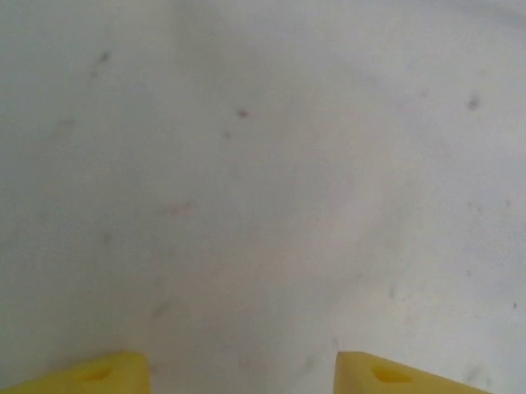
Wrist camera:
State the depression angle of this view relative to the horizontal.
64°
